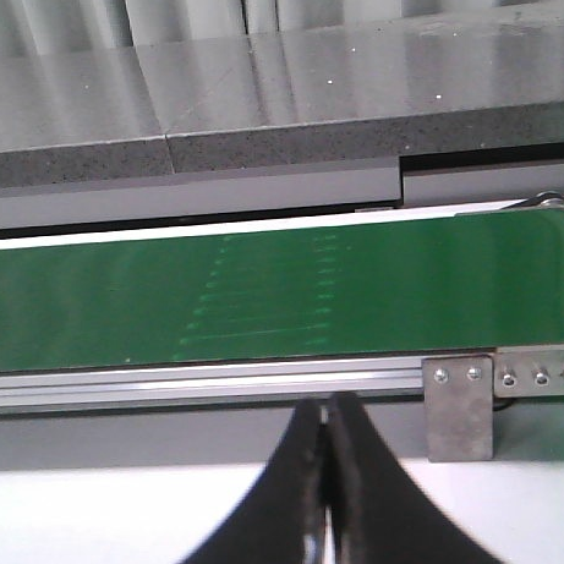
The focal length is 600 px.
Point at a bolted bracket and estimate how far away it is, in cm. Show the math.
Position in the image: (456, 382)
Opposite edges: (426, 410), (492, 406)
Size in the image = √((492 - 426)² + (410 - 406)²) = 66 px
Physical size ≈ 3.3 cm
Distance from the camera = focal length · physical size / size in the image = 600 · 3.3 / 66 = 30.0 cm
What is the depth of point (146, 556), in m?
0.296
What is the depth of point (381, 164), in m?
0.591
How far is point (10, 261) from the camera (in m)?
0.436
